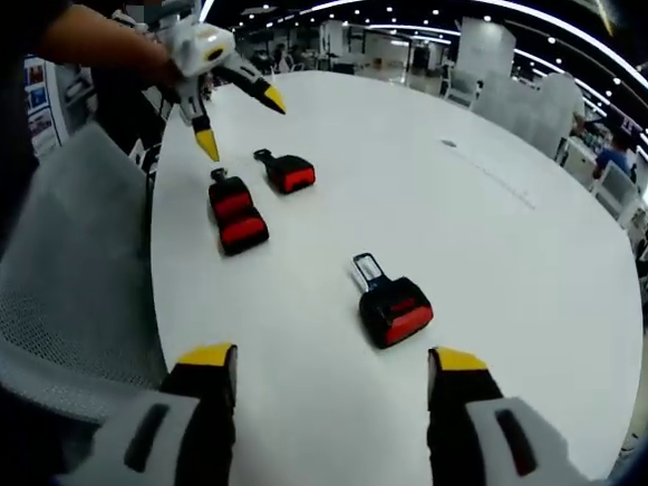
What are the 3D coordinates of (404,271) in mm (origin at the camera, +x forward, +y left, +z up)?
(227, -81, -28)

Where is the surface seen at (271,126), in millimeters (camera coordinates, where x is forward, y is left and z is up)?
(518, 127, 285)

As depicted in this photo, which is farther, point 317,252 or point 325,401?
point 317,252

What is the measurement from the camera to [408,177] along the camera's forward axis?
347 mm

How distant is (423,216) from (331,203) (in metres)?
0.119

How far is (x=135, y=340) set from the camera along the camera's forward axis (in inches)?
6.50

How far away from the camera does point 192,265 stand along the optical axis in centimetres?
23.0

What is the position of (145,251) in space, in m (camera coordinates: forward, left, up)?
(0.268, 0.255, -0.011)

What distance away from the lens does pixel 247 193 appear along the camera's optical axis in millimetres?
265

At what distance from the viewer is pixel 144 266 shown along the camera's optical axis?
0.816ft

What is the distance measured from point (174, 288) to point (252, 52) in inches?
203.85

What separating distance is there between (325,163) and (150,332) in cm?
34.9

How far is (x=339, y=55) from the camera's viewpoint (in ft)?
14.068

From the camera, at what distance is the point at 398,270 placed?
0.227 metres

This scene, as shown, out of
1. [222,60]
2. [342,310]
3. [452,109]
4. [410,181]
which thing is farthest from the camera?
[452,109]

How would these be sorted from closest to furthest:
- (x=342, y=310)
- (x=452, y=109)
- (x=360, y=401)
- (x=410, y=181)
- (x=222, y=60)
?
(x=360, y=401)
(x=342, y=310)
(x=222, y=60)
(x=410, y=181)
(x=452, y=109)

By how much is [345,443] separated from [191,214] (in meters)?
0.318

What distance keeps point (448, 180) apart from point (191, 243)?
1.313 ft

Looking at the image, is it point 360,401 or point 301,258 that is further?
point 301,258

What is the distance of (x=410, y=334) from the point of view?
0.178 meters

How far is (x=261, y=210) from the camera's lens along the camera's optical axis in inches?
11.45

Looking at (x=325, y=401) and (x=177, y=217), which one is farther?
(x=177, y=217)

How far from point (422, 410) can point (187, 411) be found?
0.164m
